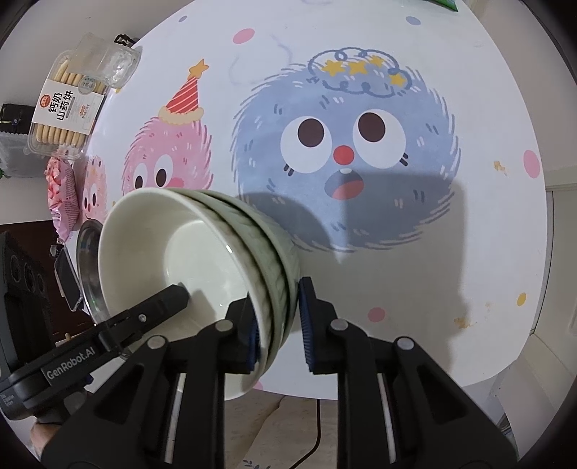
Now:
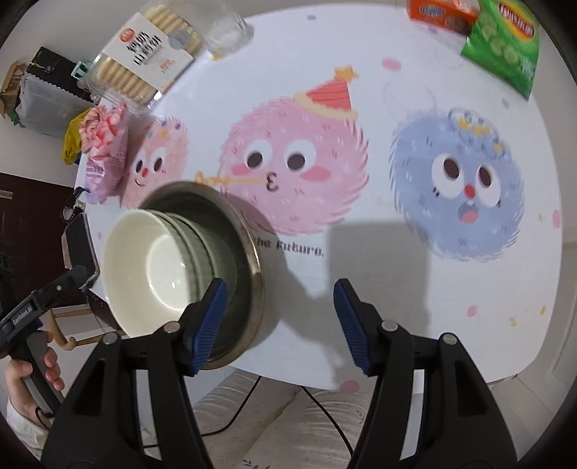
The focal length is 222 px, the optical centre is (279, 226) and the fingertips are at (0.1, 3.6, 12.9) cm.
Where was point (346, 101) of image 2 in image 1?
[194, 101]
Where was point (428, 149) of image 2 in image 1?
[277, 119]
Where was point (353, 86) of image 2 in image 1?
[202, 80]
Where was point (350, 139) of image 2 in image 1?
[196, 141]
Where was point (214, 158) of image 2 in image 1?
[119, 188]
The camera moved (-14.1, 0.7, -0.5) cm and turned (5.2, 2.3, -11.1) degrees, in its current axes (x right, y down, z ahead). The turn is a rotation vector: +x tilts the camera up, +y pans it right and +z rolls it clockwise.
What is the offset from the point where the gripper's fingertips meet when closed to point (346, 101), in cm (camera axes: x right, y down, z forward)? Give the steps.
Match in image 1: (194, 101)
Lens distortion: too large to triangulate
Depth by eye ≈ 20.3 cm
Right of the camera ≈ 7.2 cm
Down from the camera ≈ -13.4 cm
From the fingertips = (right, down, depth) − fingertips = (7.2, -13.4, 20.3) − (0.1, 3.6, 12.9) = (7.1, -17.0, 7.4) cm
Between the fingers? no
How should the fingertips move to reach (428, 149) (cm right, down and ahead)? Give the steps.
Match in image 1: (277, 119)
Lens distortion: too large to triangulate
Depth by eye ≈ 17.3 cm
Right of the camera ≈ 14.8 cm
Down from the camera ≈ -7.6 cm
From the fingertips = (right, down, depth) − fingertips = (14.8, -7.6, 17.3) − (0.1, 3.6, 12.9) = (14.7, -11.2, 4.4) cm
Between the fingers? no
